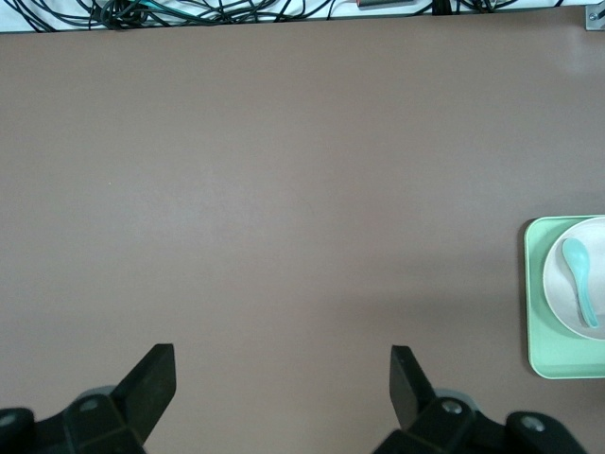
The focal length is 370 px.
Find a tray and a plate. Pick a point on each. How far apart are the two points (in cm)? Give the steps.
Tray: at (536, 313), depth ≈ 59.2 cm
Plate: at (564, 303), depth ≈ 58.6 cm
Difference in the image plane ≈ 4.6 cm
Depth difference = 59.2 - 58.6 = 0.6 cm
Distance = √(difference in the image plane² + depth difference²) = √(4.6² + 0.6²) = 4.6 cm
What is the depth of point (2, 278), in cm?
62.3
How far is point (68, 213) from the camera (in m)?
0.620
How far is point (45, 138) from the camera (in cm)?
62.0
